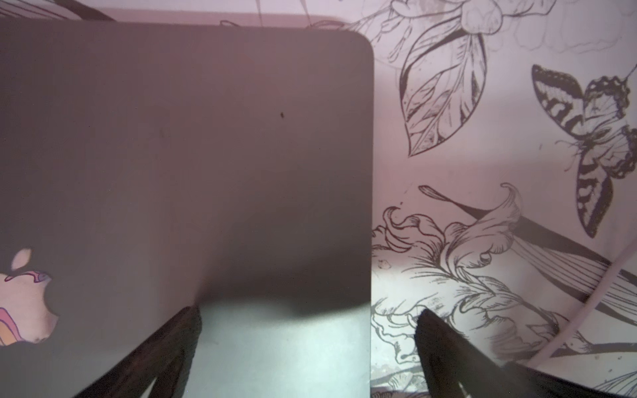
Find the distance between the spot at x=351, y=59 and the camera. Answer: Depth: 9.8 cm.
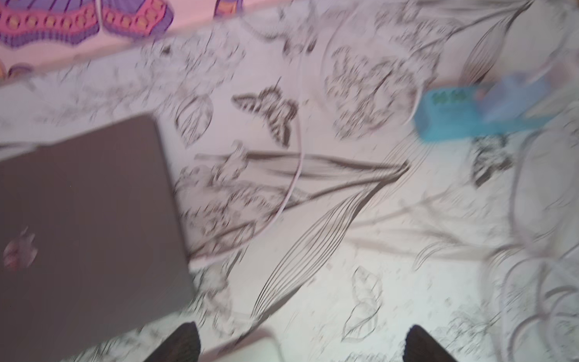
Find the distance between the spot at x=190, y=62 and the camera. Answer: Depth: 36.2 cm.
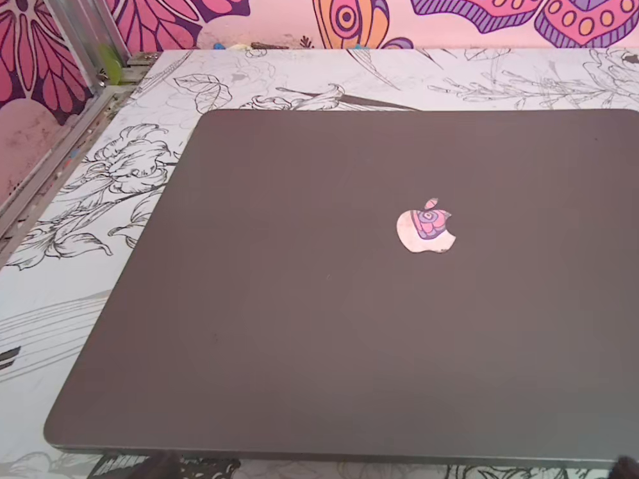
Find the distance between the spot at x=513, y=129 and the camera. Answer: Depth: 27.2 cm.
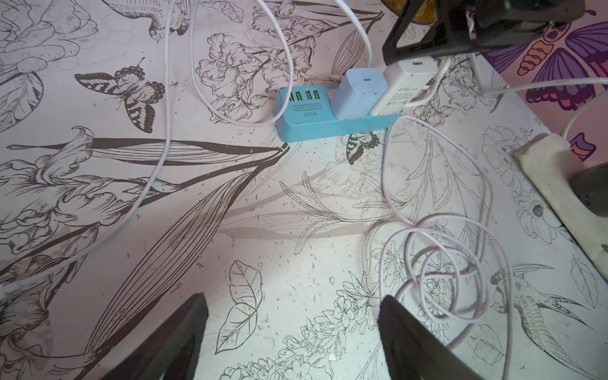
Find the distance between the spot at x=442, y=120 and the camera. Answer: Depth: 32.7 cm.
